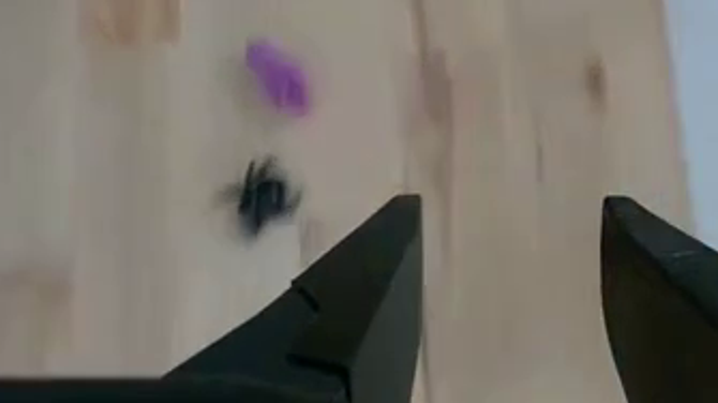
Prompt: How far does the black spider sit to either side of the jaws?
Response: Left by 86 millimetres.

